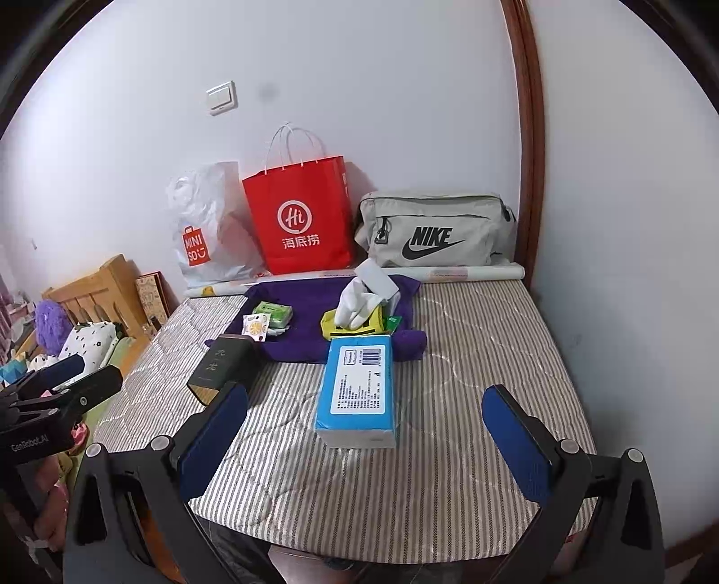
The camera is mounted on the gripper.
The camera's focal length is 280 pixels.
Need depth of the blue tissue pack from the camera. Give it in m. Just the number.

0.310

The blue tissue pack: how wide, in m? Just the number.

0.090

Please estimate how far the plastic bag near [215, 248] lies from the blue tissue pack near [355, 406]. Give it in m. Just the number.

0.532

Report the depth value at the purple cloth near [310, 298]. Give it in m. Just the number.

0.602

